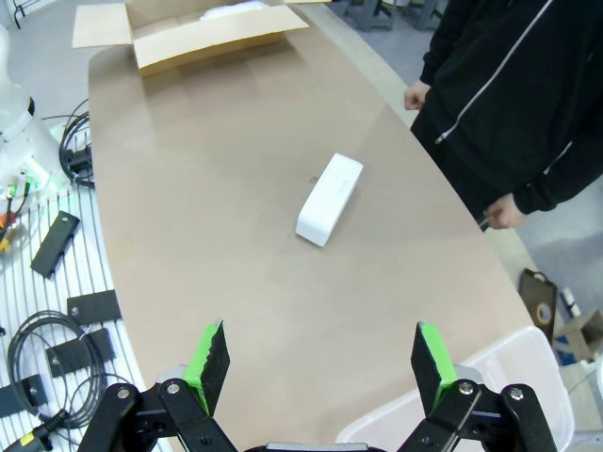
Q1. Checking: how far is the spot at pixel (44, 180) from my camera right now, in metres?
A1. Around 0.647 metres.

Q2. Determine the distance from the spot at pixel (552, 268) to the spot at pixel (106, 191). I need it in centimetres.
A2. 216.0 centimetres

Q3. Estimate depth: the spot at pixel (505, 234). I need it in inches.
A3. Around 65.3 inches.

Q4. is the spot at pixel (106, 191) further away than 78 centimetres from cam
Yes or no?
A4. no

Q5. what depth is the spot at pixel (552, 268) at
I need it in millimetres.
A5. It's roughly 1642 millimetres from the lens.

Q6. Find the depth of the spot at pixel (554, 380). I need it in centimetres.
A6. I'd say 35.7 centimetres.

